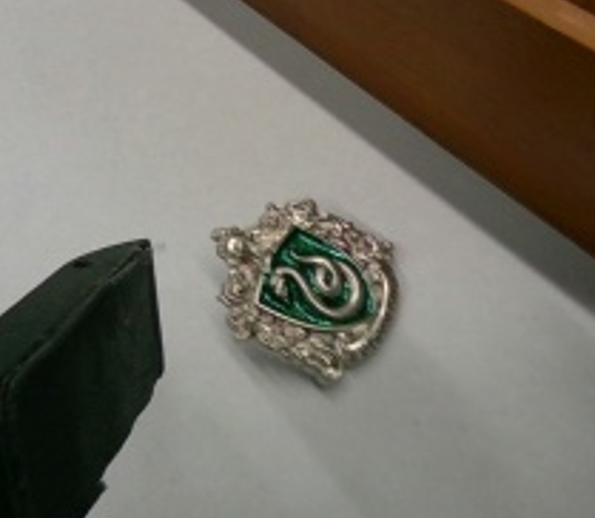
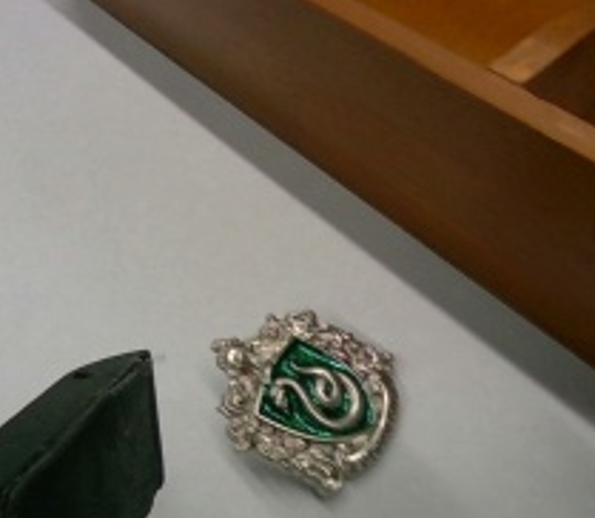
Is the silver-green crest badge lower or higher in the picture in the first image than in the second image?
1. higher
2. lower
1.
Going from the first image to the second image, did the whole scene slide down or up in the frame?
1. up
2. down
2.
